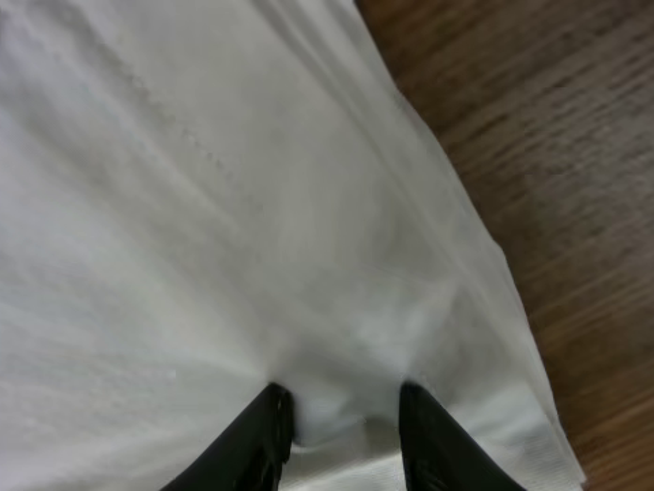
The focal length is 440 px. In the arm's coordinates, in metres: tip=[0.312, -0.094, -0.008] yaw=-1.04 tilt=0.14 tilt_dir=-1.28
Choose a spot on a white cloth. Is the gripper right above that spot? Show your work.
White cloth: at (200, 232)
Where the gripper would land: (343, 394)
Error right in the image ≈ -0.026 m
Error up in the image ≈ 0.039 m
Image right, in the arm's axes = (cos(yaw), sin(yaw)) = (cos(-1.04), sin(-1.04)) = (0.506, -0.862)
Image up, in the arm's axes = (-sin(yaw), cos(yaw)) = (0.862, 0.506)
Move = error right · image right + error up · image up = -0.026 · (0.506, -0.862) + 0.039 · (0.862, 0.506) = (0.020, 0.042) m
Goal = tip + move = (0.312, -0.094) + (0.020, 0.042) = (0.332, -0.052) m
Distance to move = √(0.020² + 0.042²) = 0.047 m
Lined up (within 0.02 m)? 0.047 ≥ 0.02, so no
